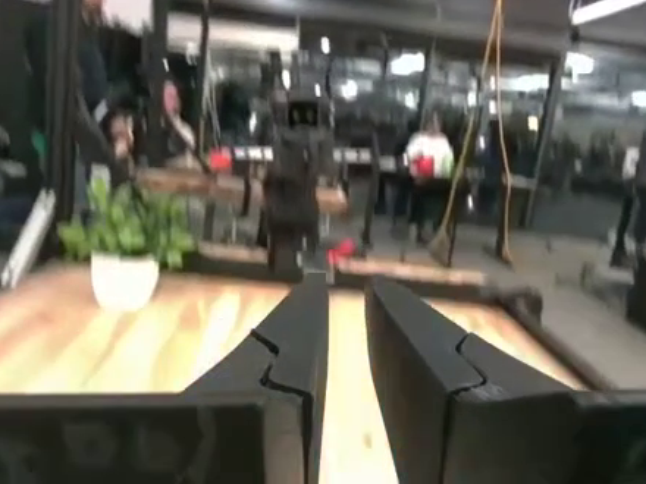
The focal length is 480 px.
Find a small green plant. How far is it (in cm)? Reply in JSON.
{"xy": [132, 226], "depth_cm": 56.3}
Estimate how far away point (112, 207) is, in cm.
55.5
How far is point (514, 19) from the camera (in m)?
4.333
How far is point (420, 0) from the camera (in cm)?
428.3
